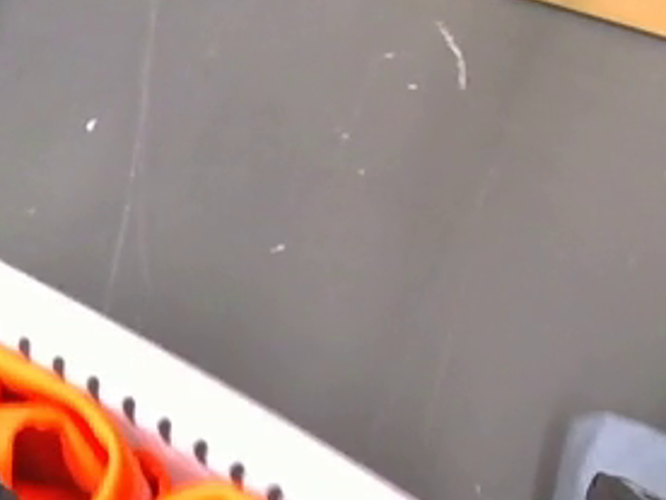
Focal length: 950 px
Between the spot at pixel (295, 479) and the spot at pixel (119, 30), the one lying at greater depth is the spot at pixel (119, 30).
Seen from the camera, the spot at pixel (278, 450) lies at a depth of 9.7 inches.
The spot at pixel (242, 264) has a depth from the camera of 17.0 inches.
